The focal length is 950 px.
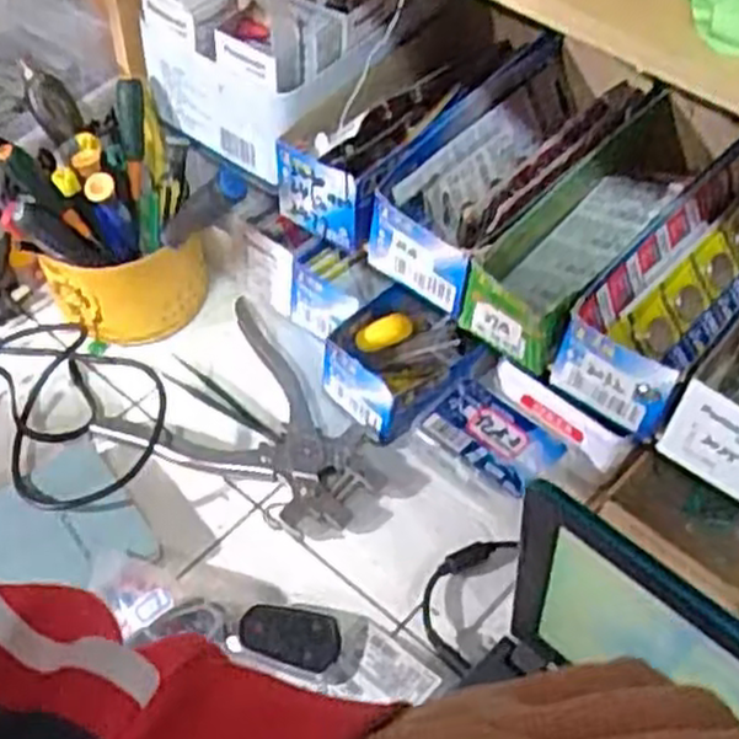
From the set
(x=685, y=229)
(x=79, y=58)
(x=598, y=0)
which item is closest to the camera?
(x=598, y=0)

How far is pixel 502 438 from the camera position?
1.983 feet

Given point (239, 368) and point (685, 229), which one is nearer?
point (685, 229)

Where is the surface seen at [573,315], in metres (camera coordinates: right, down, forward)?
(0.101, -0.026, 0.492)

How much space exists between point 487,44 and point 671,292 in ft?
0.656

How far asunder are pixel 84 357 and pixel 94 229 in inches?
3.74

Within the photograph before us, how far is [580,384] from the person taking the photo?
51.7 cm

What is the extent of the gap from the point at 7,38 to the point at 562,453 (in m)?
0.498

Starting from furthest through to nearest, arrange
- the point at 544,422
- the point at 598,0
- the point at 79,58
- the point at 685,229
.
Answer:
1. the point at 79,58
2. the point at 544,422
3. the point at 685,229
4. the point at 598,0

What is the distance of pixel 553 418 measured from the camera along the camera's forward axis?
612 millimetres

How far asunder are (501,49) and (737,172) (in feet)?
0.529

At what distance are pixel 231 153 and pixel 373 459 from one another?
215 millimetres

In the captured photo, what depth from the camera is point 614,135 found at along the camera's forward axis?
1.920ft

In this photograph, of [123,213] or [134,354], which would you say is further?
[134,354]

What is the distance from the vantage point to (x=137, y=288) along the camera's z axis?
633mm

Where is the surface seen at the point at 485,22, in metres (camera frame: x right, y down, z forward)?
(0.069, -0.211, 0.611)

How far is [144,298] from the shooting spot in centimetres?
64.3

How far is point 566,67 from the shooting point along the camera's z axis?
0.611m

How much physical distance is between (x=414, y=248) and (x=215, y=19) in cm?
18.0

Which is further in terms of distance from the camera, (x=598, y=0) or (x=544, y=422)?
(x=544, y=422)

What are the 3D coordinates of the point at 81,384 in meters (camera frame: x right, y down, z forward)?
(-0.200, 0.010, 0.647)

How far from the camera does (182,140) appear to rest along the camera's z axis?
625 millimetres

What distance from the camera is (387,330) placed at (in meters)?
0.614
